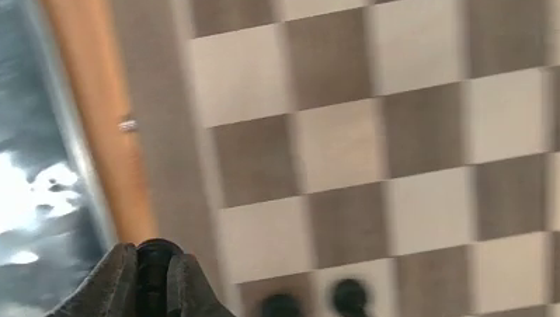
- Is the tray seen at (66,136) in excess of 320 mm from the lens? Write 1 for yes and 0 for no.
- 0
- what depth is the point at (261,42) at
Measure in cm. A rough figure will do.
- 21 cm
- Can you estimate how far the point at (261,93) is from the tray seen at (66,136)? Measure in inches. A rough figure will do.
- 3 in
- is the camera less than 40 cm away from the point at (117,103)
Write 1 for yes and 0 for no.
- 1
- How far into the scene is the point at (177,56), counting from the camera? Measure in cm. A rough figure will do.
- 20 cm
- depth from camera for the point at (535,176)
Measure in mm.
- 234 mm
